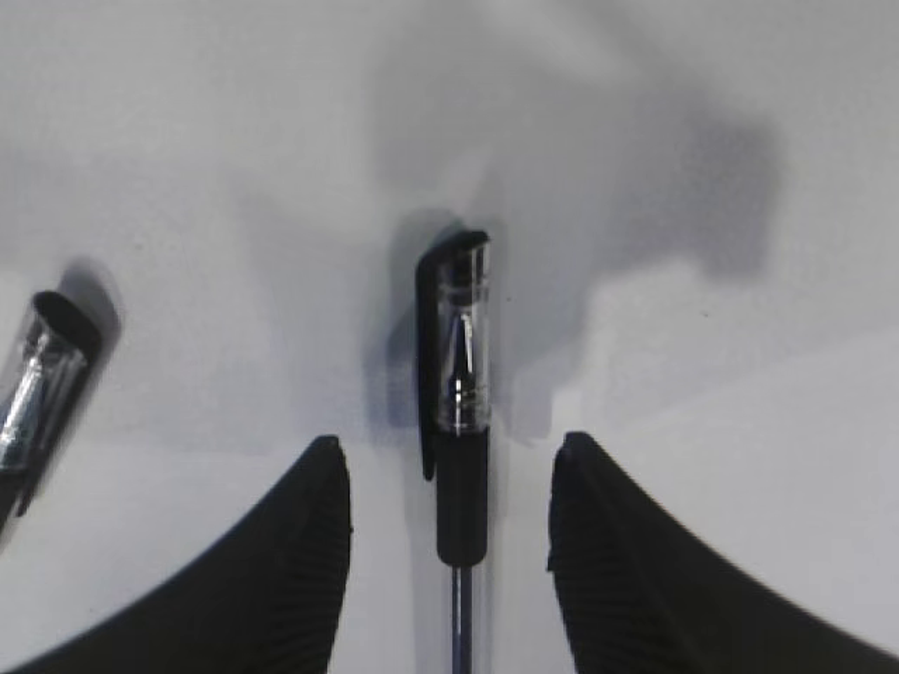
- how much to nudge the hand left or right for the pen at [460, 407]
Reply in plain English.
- 0.3 centimetres to the right, approximately.
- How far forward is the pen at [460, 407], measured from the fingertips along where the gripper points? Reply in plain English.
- About 0.9 centimetres, forward only.
